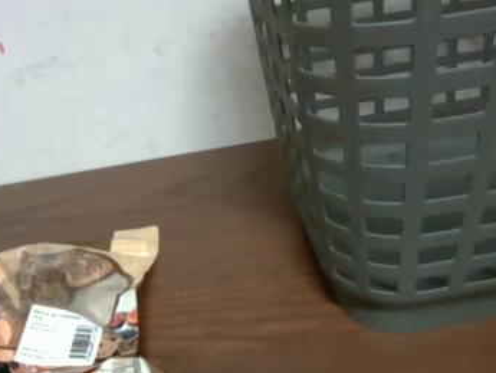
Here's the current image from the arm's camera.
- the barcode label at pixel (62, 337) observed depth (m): 0.303
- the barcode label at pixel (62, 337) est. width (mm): 48
